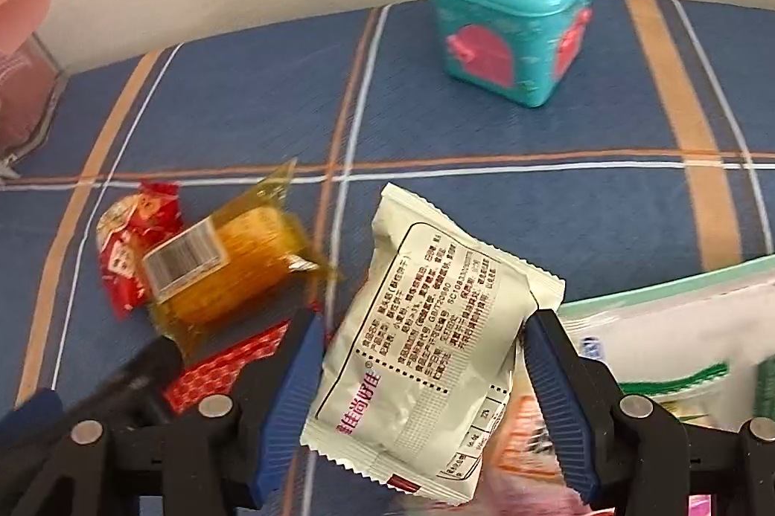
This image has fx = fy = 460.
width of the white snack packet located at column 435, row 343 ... 1.9 in
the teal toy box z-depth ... 8.4 in
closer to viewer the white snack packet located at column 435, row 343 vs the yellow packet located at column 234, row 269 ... the white snack packet
